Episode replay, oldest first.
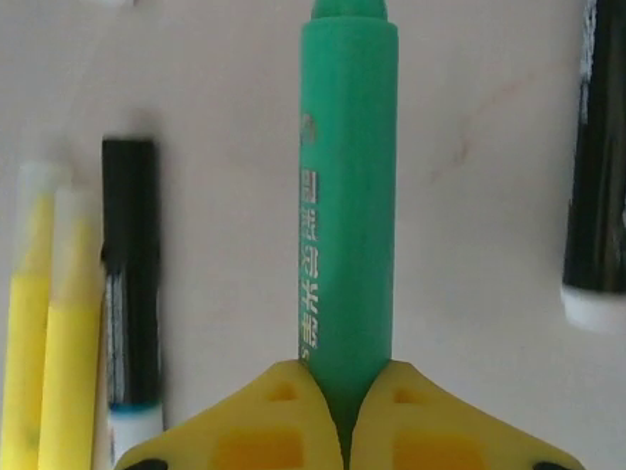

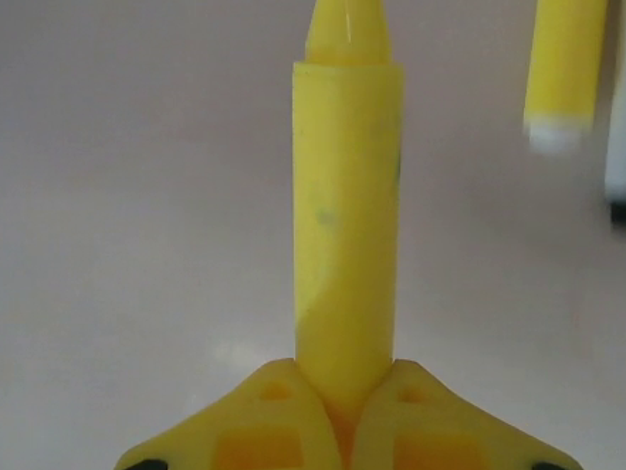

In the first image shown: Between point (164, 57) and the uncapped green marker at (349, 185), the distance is 0.11 m.
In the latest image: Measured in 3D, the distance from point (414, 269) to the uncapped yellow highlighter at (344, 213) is 0.08 m.
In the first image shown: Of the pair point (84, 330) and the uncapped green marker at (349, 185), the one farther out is point (84, 330).
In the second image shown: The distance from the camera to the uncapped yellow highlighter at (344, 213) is 0.08 m.
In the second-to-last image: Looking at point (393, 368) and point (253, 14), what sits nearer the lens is point (393, 368).
